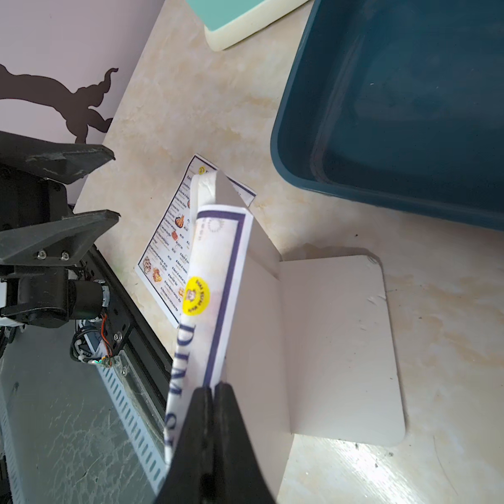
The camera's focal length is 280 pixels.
Prompt: Does the end effector need a leftward or rightward shift to align with the white menu holder near (326, 400)?
Response: right

Prompt: How far in front of the tool tip does the white menu holder near (326, 400) sit along the approach axis, ignoring sideways offset, in centimeters? A rough figure will do. Just the number.
Response: 12

